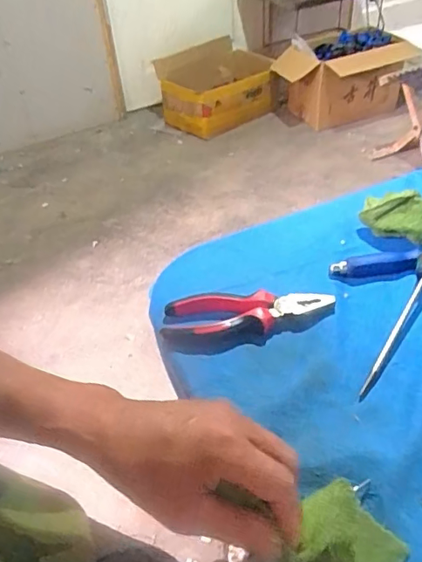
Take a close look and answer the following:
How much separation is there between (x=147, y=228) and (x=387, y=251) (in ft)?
4.22

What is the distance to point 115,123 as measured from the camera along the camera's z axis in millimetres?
2239

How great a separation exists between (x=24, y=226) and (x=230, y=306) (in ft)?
4.83

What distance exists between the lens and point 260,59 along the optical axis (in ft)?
7.36

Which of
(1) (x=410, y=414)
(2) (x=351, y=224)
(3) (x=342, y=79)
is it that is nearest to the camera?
(1) (x=410, y=414)

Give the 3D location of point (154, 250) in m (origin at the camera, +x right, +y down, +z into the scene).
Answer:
(-0.186, -0.102, 1.646)

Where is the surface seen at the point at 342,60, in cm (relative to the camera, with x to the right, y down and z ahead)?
(49.4, -83.4, 195.1)

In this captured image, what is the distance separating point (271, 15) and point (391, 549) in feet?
7.34

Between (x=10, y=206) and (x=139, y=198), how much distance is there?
0.49 meters

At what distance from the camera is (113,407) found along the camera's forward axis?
0.33m

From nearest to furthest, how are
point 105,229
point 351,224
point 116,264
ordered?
point 351,224
point 116,264
point 105,229

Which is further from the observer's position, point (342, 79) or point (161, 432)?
point (342, 79)

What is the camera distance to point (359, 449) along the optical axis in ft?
1.26

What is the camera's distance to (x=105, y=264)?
155.1cm

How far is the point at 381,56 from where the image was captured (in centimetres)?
196.8

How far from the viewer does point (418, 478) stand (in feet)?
1.21

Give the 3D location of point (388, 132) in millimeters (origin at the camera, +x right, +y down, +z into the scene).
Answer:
(677, -571, 1991)

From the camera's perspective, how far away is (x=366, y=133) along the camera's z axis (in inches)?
80.54

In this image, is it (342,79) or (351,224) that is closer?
(351,224)

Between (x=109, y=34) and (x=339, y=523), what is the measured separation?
2.13 metres

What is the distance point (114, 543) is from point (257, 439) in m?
0.19

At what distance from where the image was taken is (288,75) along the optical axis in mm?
2070

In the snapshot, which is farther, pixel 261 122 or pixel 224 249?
pixel 261 122
